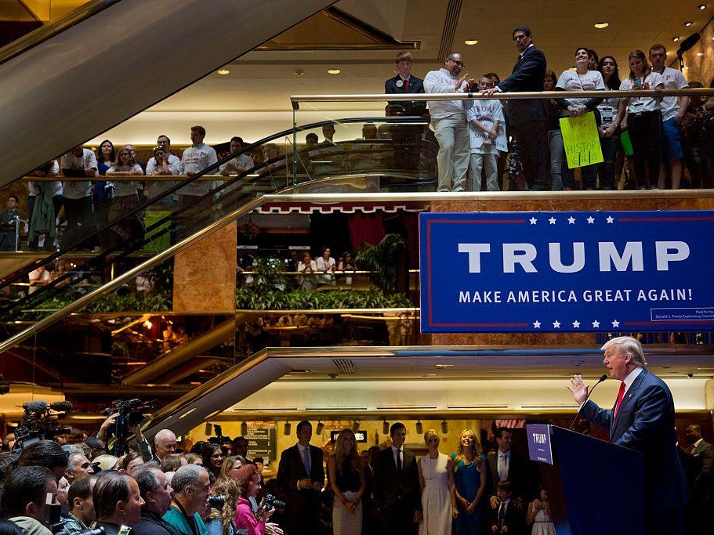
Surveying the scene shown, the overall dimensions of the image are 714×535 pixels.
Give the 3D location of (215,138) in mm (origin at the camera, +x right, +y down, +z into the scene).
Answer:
(-3108, -2850, 17673)

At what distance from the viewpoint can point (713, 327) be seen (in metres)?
8.19

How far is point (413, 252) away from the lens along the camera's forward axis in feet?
28.7

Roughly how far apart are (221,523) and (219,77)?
12687mm

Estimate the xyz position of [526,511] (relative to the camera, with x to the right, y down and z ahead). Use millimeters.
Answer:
(2192, 3156, 10363)

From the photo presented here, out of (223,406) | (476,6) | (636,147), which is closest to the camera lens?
(636,147)

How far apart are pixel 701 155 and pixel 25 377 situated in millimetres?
7473

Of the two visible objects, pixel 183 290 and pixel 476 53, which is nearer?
pixel 183 290

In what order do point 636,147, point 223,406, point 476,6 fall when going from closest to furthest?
1. point 636,147
2. point 223,406
3. point 476,6

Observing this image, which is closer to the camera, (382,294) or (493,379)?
(382,294)

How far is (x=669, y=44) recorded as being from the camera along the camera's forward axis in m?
15.0

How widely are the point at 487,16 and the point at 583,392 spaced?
432 inches

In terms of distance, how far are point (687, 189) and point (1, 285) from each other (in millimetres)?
7086

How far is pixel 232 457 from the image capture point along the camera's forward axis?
5817 mm

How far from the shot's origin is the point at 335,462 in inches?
418

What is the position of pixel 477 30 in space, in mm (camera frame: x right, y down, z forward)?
(2165, -4258, 14356)

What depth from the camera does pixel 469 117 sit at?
8.62 meters

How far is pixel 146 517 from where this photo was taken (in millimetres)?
3511

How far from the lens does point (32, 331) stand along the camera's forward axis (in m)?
8.20

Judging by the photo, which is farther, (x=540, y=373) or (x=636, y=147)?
(x=540, y=373)

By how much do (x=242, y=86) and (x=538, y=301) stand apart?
9.86 meters

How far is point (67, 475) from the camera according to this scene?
435 centimetres

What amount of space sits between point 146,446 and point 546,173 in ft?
16.5
